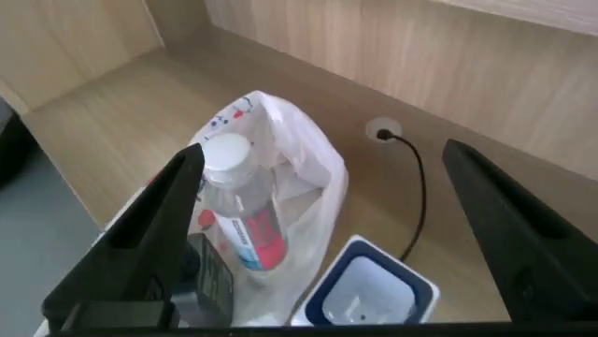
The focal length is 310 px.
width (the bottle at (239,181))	5.1 cm
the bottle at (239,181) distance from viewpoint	23.0 cm
